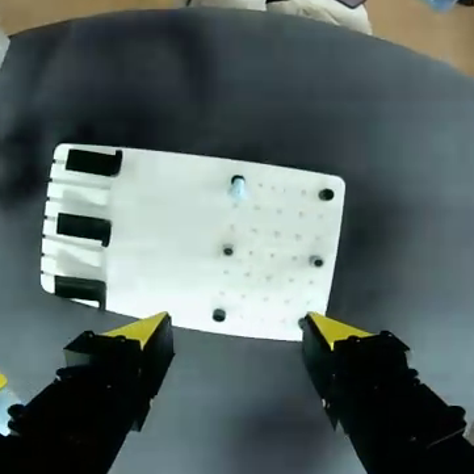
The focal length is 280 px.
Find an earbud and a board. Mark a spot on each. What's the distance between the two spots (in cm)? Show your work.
Earbud: at (237, 185), depth: about 23.3 cm
Board: at (171, 273), depth: about 24.3 cm
Offset across the image: about 9.8 cm
Depth offset = 24.3 - 23.3 = 1.0 cm
Distance = sqrt(offset across the image^2 + depth offset^2) = sqrt(9.8^2 + 1.0^2) = 9.9 cm
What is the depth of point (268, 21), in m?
0.256
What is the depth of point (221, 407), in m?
0.249
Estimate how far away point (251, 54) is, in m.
0.255
